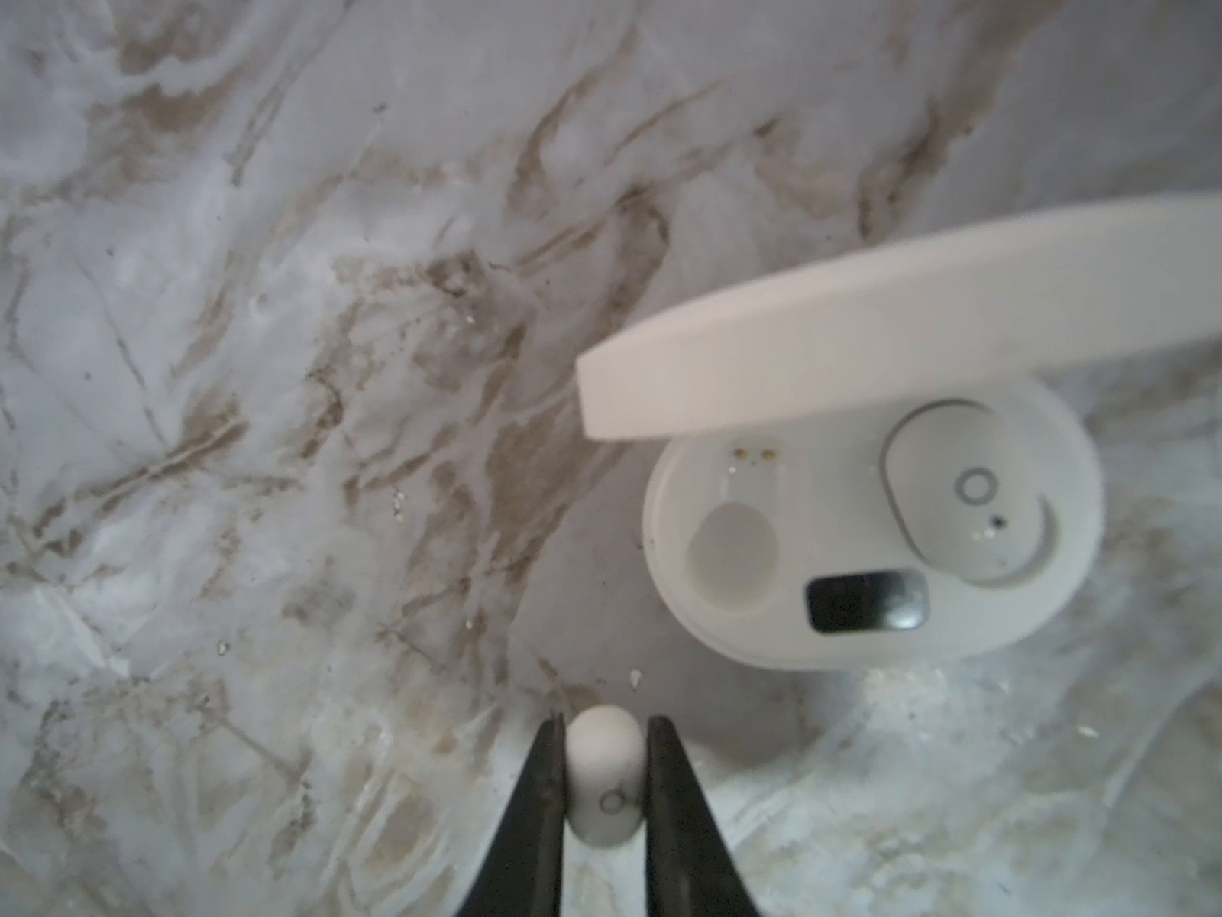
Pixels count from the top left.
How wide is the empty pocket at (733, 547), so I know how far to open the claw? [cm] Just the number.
1.2
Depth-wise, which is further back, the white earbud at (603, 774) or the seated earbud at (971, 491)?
white earbud
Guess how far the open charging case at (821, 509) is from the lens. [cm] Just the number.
7.0
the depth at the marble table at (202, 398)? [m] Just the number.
0.116
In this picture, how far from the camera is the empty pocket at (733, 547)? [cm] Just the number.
7.5
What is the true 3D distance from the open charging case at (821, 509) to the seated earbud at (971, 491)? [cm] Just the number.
1.7
